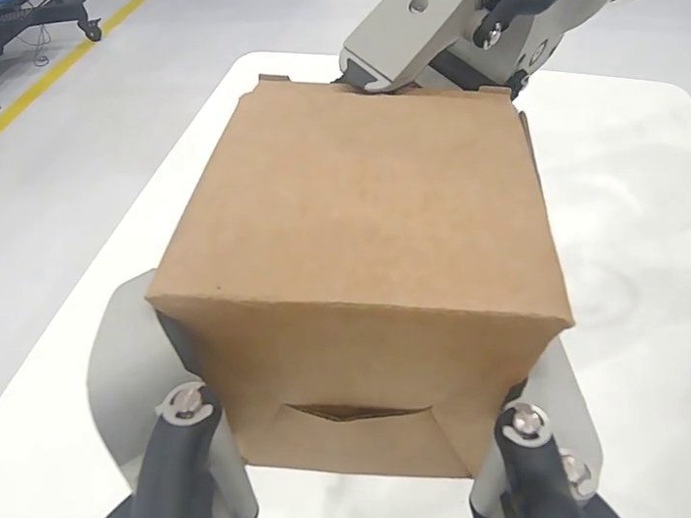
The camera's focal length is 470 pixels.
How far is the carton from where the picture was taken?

99 mm

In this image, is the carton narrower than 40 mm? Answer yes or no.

no

